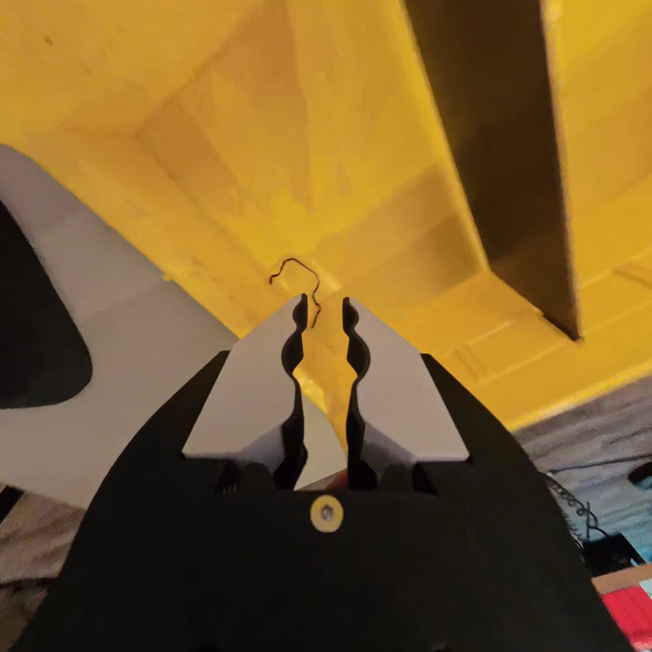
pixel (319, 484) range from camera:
42.9 centimeters
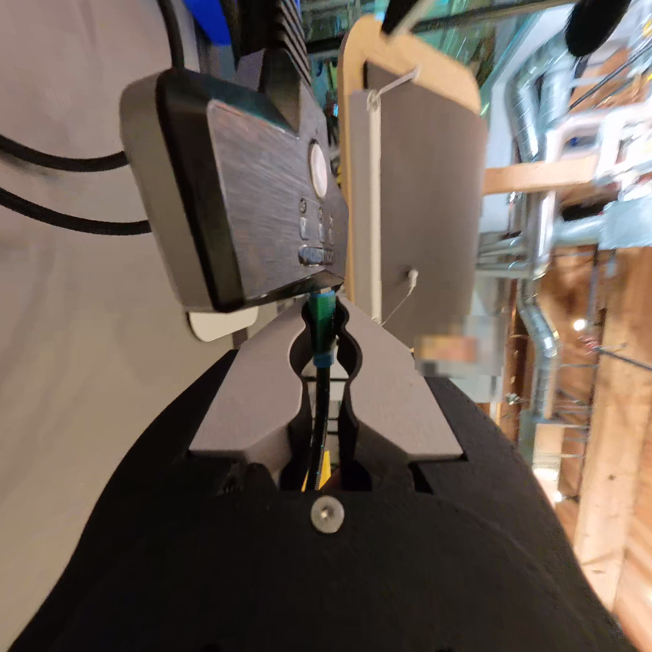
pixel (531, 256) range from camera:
264.4 centimeters
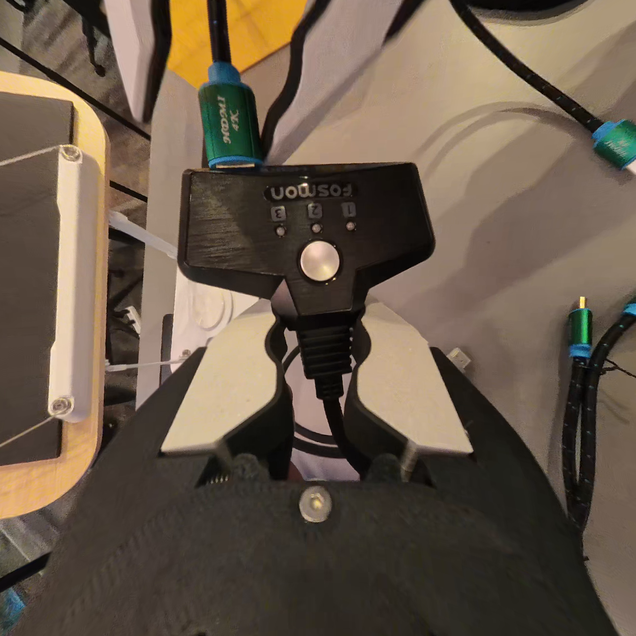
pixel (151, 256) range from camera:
45.5 centimeters
